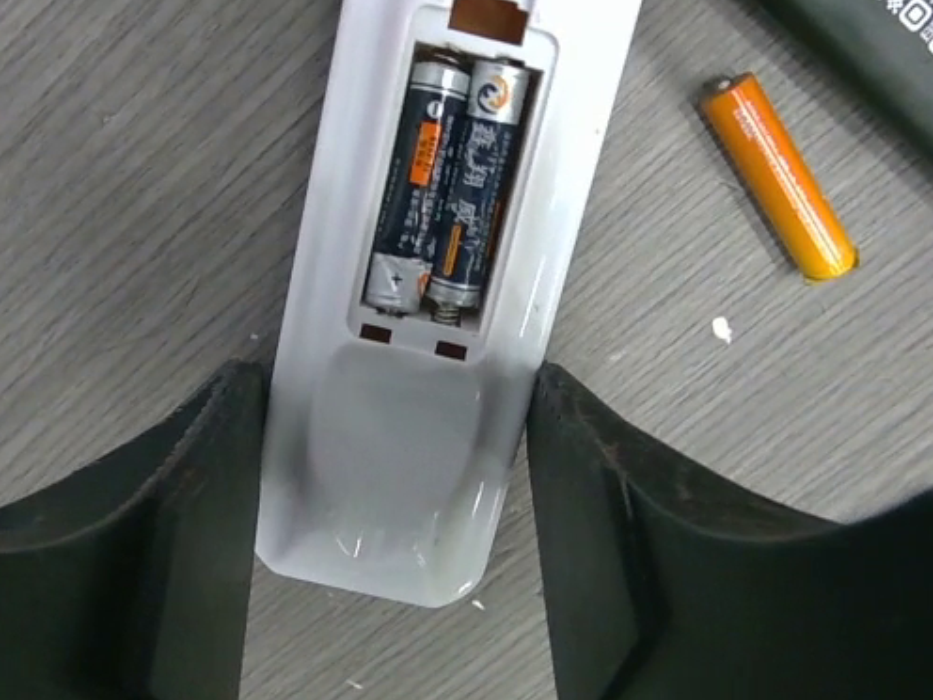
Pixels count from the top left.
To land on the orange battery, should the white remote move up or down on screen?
Down.
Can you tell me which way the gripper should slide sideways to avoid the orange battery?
Left.
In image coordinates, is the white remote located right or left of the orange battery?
Left.
